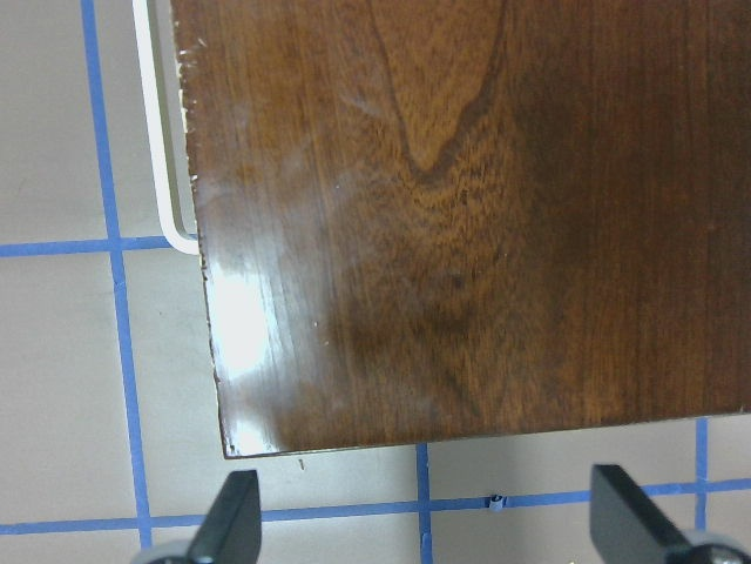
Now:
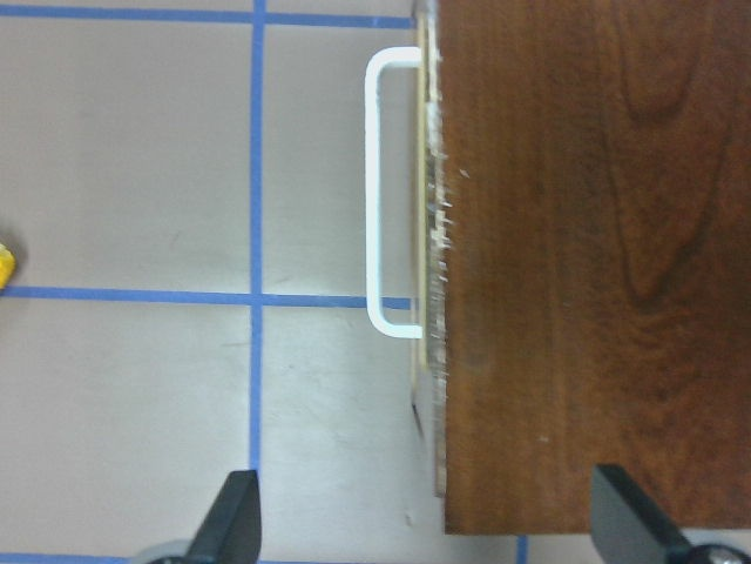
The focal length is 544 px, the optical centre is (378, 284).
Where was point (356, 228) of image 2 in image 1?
hidden
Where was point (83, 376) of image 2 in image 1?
out of view
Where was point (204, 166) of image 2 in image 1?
[42, 104]
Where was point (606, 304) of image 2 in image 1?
[384, 183]
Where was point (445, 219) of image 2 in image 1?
[185, 98]
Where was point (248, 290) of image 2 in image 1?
[105, 236]
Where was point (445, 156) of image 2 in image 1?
[177, 24]
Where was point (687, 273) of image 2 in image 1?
[474, 138]
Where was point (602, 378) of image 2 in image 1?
[389, 268]
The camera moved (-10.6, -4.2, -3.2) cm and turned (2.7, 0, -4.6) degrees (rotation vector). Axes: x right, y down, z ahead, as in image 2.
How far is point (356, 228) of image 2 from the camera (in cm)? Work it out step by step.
Match in image 1: hidden, so can't triangulate
Depth ≈ 47.5 cm
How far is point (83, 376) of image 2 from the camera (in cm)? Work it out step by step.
Match in image 1: out of view, so can't triangulate
Depth ≈ 48.2 cm
